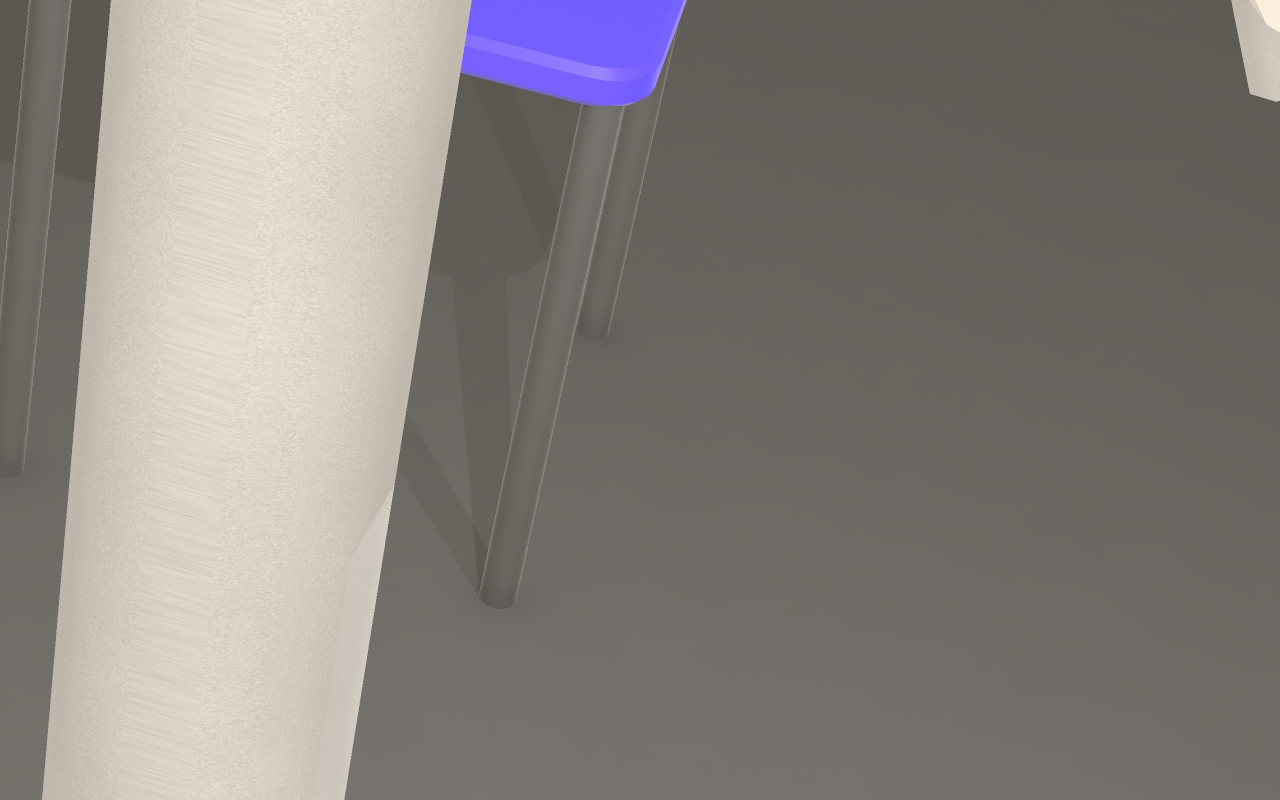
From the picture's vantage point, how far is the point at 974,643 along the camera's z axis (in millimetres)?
2438

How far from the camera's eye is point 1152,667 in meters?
2.456

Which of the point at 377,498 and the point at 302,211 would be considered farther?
the point at 377,498

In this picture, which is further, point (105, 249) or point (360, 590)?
point (360, 590)

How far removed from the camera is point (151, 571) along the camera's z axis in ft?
2.321

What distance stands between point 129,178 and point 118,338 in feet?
0.131

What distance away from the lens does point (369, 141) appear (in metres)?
0.647

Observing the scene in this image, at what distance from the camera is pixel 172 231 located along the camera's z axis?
2.157ft

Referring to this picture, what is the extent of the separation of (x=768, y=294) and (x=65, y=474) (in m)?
0.682

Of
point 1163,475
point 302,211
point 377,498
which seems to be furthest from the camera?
point 1163,475

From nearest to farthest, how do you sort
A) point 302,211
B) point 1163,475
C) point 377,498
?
point 302,211, point 377,498, point 1163,475

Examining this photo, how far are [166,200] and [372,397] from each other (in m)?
0.067

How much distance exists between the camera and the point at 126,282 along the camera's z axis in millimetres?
674

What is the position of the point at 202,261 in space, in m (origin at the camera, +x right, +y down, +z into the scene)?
(-0.090, -0.028, 0.659)

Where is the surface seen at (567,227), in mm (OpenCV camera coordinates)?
(-49, -117, 2175)

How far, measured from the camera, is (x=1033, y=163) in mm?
3063

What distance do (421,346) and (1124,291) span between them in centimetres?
68.1

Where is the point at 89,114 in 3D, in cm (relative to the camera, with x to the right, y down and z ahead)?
(-48.2, -25.0, 281.0)

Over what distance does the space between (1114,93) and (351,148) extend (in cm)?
263.3

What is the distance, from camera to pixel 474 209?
110.42 inches

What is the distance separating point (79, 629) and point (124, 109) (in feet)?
0.452

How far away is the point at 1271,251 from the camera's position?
118.62 inches
